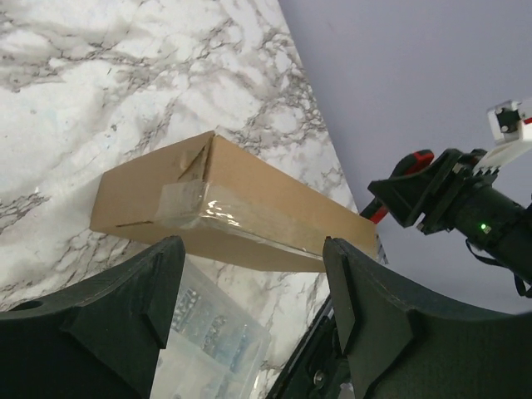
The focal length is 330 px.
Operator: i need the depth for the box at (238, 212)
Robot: roughly 230 mm
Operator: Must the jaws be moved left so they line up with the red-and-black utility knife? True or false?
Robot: false
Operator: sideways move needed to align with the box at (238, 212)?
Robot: left: 14 mm
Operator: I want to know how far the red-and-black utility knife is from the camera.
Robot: roughly 388 mm
